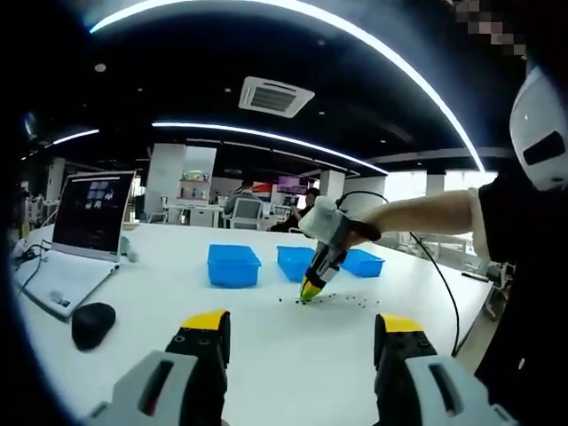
**Question:** Where along the depth axis is the white table at (266, 355), counting from the camera? Tell me briefly.
**Answer:** Somewhere near 20 cm.

**Question:** Roughly how far is the spot at pixel (324, 126) from the spot at pixel (256, 133) in the actual scene? Tell me briefly.
**Answer:** Somewhere around 144 cm.

**Question:** Which is the more distant of the spot at pixel (324, 126) and the spot at pixel (165, 138)? Tell me briefly.
**Answer:** That's the spot at pixel (165, 138).

**Question:** Of the spot at pixel (337, 357) and the spot at pixel (256, 133), which is a longer way from the camera? Tell me briefly.
**Answer:** The more distant is the spot at pixel (256, 133).

**Question:** What's the z-distance of the spot at pixel (290, 226) from the camera? Tell me briefly.
**Answer:** About 270 cm from the camera.

